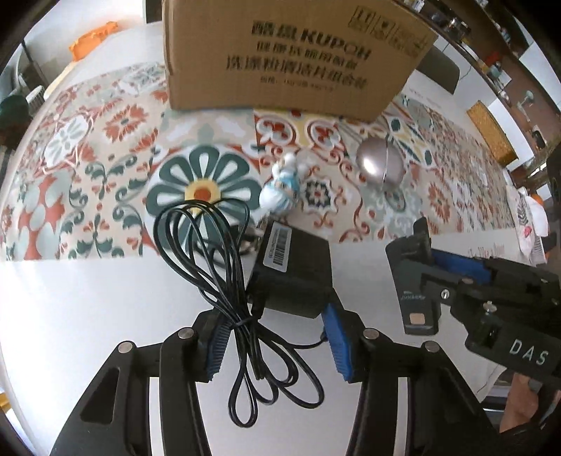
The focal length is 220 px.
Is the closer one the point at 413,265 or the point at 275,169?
the point at 413,265

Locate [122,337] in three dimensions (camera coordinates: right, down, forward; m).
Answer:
(-0.107, 0.068, 0.107)

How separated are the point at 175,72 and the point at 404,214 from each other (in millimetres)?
250

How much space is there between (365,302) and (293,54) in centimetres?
20.9

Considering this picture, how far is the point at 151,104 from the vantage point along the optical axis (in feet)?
0.549

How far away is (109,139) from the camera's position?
145 millimetres

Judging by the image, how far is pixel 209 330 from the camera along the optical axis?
3.06 inches

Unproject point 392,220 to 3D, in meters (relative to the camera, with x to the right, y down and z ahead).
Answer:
(0.110, -0.018, 0.186)

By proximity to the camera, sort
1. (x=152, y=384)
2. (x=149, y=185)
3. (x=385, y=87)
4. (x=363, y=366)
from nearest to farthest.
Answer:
(x=363, y=366)
(x=152, y=384)
(x=149, y=185)
(x=385, y=87)

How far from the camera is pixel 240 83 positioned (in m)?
0.150

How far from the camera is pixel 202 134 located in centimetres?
16.7

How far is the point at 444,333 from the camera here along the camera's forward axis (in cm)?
16.5

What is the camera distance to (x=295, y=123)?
195mm

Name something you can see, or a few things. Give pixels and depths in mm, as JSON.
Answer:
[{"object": "cardboard box", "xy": [294, 56], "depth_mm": 129}, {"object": "small blue-and-white figurine", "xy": [282, 189], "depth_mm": 136}, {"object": "black power adapter", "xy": [292, 270], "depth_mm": 102}, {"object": "silver egg-shaped case", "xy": [379, 164], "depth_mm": 169}]

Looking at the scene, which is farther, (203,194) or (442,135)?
(442,135)

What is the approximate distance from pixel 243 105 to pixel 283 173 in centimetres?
9.8

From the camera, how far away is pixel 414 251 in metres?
0.111

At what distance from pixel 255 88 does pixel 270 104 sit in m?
0.027
